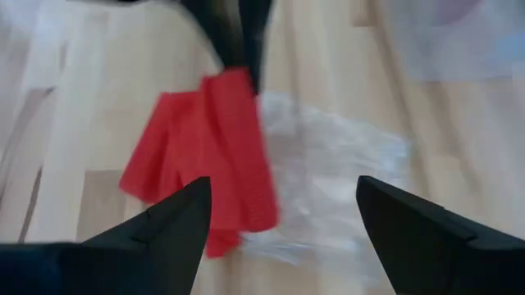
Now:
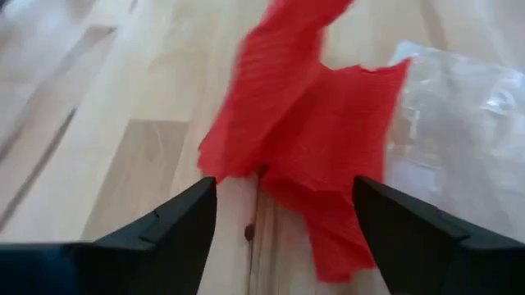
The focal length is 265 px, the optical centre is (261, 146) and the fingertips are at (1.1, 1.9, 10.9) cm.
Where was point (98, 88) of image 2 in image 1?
[54, 149]
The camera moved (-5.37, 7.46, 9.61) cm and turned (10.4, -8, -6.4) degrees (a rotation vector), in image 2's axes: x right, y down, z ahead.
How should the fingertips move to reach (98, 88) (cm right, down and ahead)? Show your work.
Match in image 1: (54, 149)
Lens distortion: small
With the camera's turn undone = (54, 149) rotated by (-10.4, 8, 6.4) degrees = (105, 176)
Parallax in y = 176 − 88 = 88 px
Pixels from centre = 176 − 146 = 30 px
Depth = (focal length × move down − pixels from centre × move ahead) / parallax = (265 × 7.46 − 30 × 9.61) / 88 = (1976.9 − 288.3) / 88 = 1688.6 / 88 = 19.2 cm
Right of the camera ≈ -12.0 cm
Down from the camera ≈ -4.2 cm
From the fingertips = (right, down, depth) − fingertips = (-12.0, -4.2, 19.2) − (1.1, 1.9, 10.9) = (-13.1, -6.1, 8.3) cm
If I closed now, would that point be between the fingertips? no
